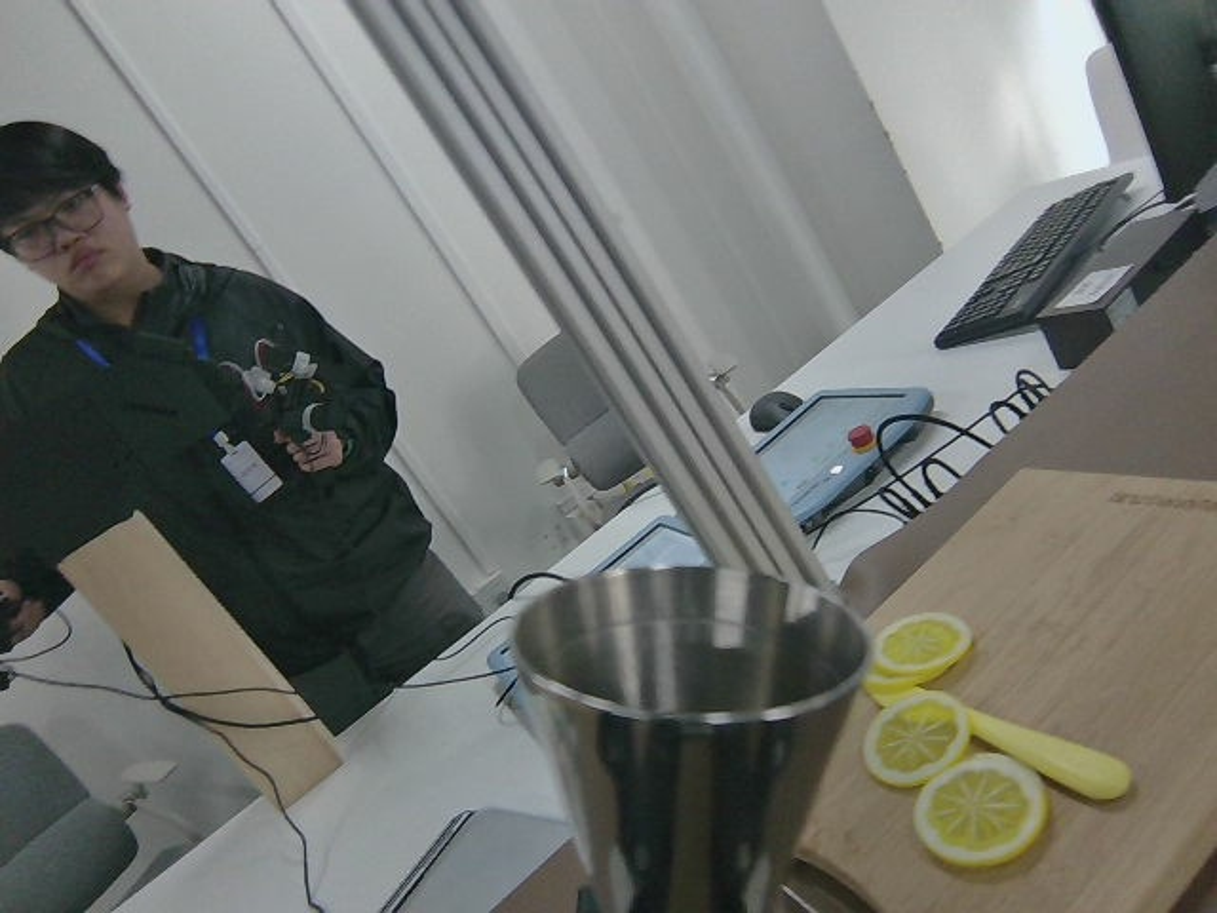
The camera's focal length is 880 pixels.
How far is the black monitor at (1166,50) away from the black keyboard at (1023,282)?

37.0 centimeters

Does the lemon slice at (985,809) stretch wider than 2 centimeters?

yes

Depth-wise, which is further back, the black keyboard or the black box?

the black keyboard

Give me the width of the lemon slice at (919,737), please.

5.8 centimeters

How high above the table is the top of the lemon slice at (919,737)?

11.4 centimeters

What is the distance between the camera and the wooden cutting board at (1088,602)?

48.5 centimeters

